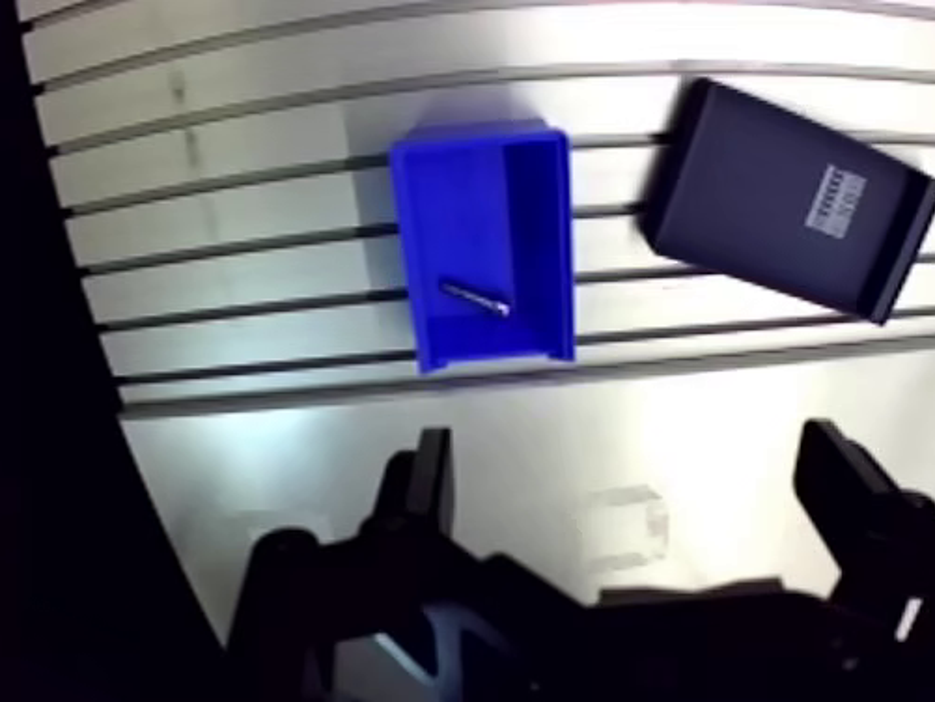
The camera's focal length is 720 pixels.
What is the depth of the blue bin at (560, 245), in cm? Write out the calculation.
Real size ≈ 10.3 cm
Edge pixels: (401, 252), (572, 238)
Size in the image = sqrt((572 - 401)^2 + (252 - 238)^2) = 172 px
Depth = focal length * real size / size in the image = 720 * 10.3 / 172 = 43.1 cm
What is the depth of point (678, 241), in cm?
49.5
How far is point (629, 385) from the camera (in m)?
0.545
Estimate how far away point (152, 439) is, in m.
0.553
